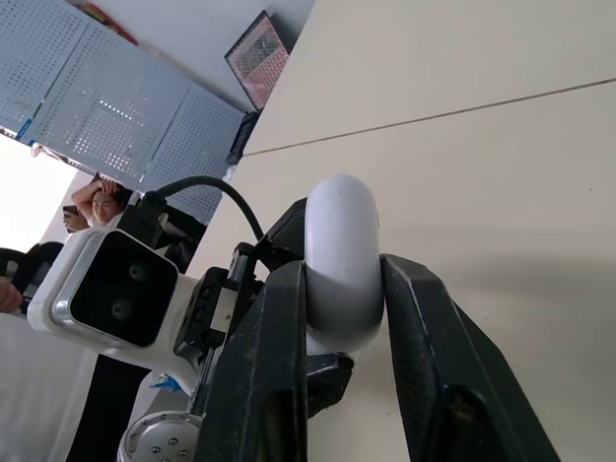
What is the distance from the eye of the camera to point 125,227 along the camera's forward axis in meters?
0.18

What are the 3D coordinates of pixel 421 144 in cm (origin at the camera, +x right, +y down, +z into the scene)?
(10.3, -7.9, 34.9)

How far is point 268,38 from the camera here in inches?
39.71

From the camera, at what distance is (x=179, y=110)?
1426mm

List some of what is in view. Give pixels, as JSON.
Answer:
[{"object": "person", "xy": [93, 202]}]

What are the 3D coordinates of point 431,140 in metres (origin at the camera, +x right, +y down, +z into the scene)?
(0.109, -0.080, 0.340)

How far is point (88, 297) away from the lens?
6.06 inches

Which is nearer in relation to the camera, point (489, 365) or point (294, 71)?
point (489, 365)

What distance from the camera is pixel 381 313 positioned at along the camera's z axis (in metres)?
0.10

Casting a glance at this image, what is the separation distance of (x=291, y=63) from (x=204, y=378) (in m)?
0.78

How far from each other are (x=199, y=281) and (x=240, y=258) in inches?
0.96

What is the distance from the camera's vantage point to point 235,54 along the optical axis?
1144 millimetres

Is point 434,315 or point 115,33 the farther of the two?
point 115,33

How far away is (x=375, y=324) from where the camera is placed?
0.09 meters

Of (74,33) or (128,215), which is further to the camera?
(74,33)

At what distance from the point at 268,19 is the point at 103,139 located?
727 mm

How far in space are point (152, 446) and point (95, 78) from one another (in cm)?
142.2

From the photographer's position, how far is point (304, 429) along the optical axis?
0.206ft
